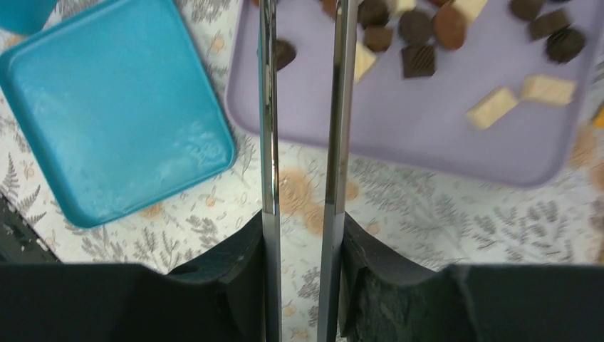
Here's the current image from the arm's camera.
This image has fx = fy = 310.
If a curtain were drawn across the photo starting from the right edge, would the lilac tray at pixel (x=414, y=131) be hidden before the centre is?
yes

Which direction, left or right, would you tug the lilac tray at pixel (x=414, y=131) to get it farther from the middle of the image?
right

